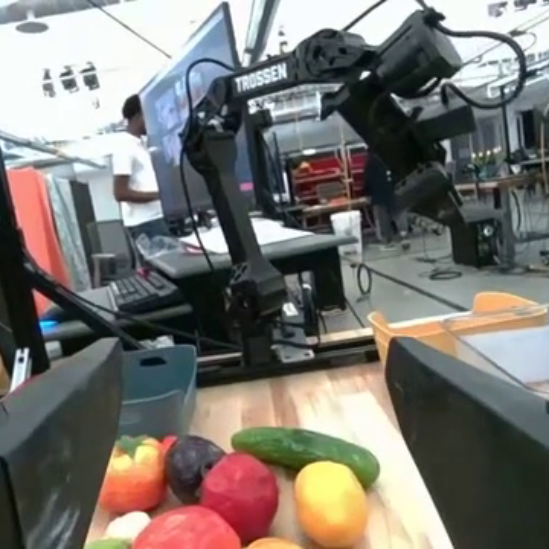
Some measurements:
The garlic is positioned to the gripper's left.
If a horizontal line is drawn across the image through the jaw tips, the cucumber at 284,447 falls below it.
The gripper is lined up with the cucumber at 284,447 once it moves 2.5 inches right and 11.1 inches down.
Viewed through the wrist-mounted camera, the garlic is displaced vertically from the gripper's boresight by 11.4 inches down.
